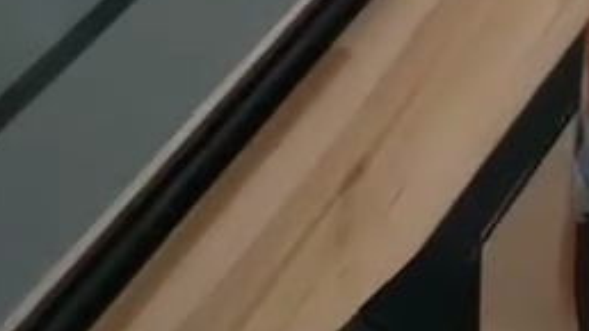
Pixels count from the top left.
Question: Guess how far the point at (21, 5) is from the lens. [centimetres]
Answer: Somewhere near 183.7 centimetres.

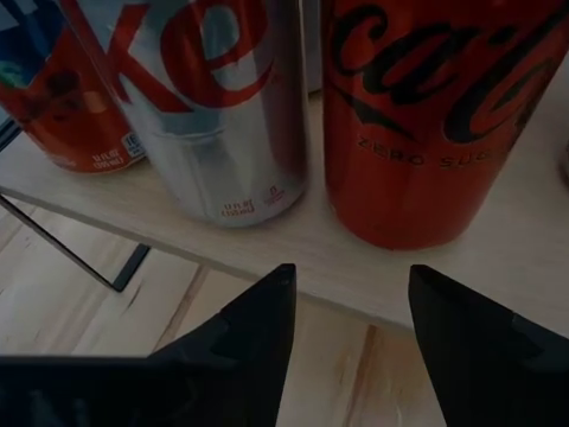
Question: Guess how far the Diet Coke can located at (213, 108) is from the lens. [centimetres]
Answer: Somewhere near 11.5 centimetres.

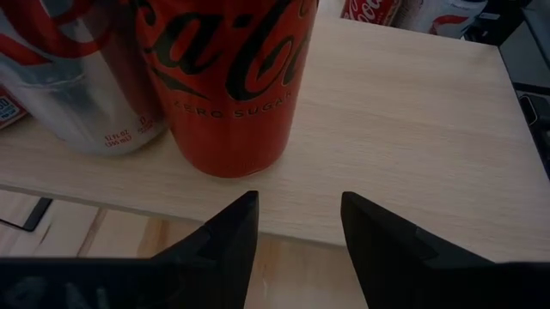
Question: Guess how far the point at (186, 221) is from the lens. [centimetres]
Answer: Somewhere near 15.2 centimetres.

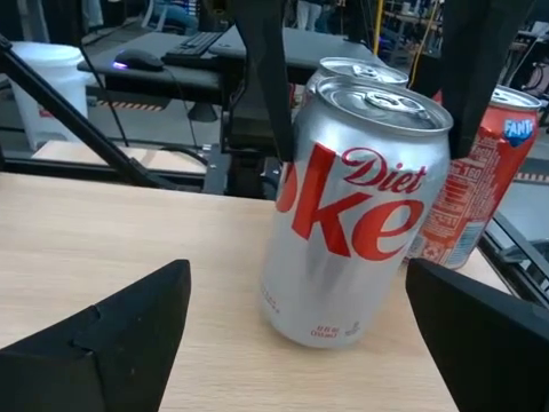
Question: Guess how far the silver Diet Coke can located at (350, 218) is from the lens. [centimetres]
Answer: Somewhere near 14.5 centimetres.

